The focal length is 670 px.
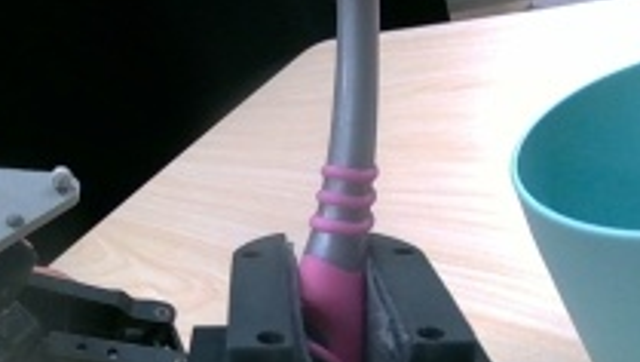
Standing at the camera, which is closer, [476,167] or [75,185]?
[75,185]

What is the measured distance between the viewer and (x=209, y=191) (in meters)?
0.55

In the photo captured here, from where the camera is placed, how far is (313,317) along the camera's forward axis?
9.5cm

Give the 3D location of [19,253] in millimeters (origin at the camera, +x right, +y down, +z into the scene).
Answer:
(-87, 21, 184)

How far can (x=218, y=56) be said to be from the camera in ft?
5.23

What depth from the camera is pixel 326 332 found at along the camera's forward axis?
9.5 centimetres

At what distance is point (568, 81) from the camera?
0.45m

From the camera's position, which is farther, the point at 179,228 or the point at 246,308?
the point at 179,228

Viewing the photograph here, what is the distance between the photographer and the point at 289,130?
58.5 cm

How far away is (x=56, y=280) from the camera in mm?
214

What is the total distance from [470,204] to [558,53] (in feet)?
0.54

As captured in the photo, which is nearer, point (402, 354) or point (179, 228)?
point (402, 354)

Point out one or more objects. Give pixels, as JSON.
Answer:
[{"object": "toothbrush", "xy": [347, 115]}]

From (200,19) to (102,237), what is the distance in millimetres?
1070

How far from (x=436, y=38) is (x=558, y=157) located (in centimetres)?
40.8

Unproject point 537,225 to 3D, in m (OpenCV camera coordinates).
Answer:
(0.059, 0.013, 0.186)

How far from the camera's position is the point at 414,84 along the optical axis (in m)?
0.55

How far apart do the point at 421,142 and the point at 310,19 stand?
125.2cm
